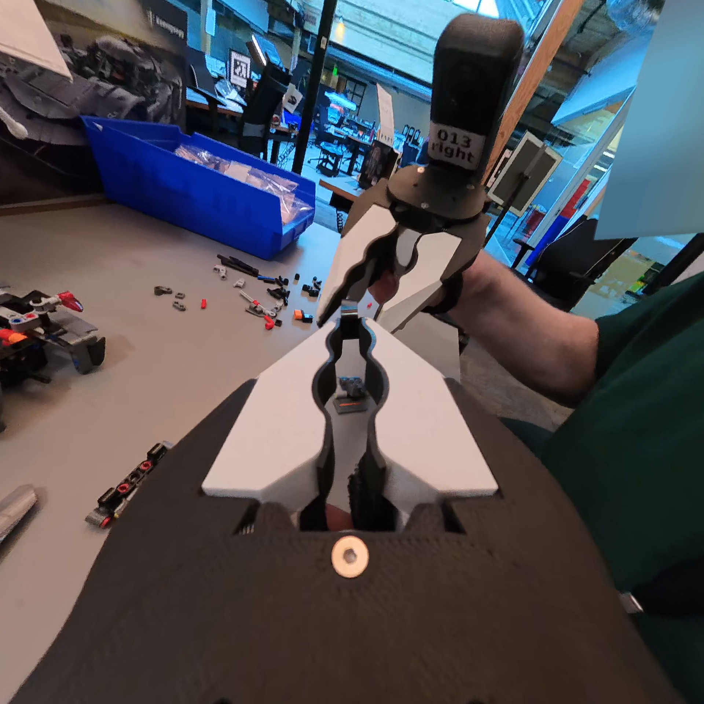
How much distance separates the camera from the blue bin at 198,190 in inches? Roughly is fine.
17
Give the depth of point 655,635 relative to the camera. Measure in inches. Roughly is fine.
6
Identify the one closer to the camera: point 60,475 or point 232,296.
point 60,475
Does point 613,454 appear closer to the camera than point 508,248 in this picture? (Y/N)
Y.
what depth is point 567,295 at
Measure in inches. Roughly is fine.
83
